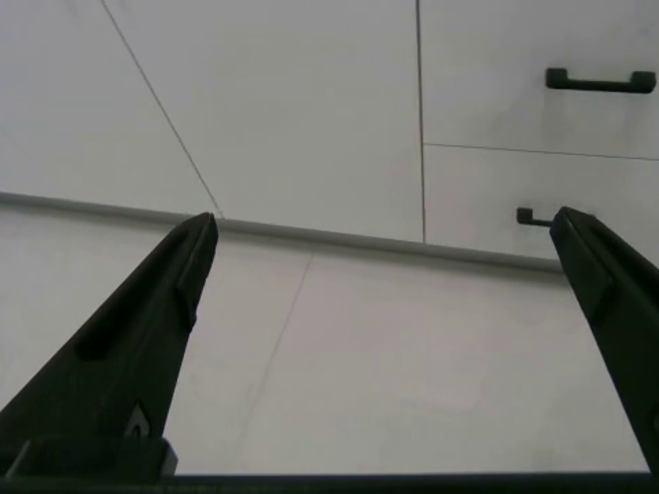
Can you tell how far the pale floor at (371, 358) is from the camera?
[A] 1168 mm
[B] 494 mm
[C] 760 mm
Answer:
C
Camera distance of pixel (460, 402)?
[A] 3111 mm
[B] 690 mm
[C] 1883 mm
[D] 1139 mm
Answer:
B
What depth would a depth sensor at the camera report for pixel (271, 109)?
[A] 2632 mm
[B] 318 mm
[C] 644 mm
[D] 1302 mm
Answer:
C
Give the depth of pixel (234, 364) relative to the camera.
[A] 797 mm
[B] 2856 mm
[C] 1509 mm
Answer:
A
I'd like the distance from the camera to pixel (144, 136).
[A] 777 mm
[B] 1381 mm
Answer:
A
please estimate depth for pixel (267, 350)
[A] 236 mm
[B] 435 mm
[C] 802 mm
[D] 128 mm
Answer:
C
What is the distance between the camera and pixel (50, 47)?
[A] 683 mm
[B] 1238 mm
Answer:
A
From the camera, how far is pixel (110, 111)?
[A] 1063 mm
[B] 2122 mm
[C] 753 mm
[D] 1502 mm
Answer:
C
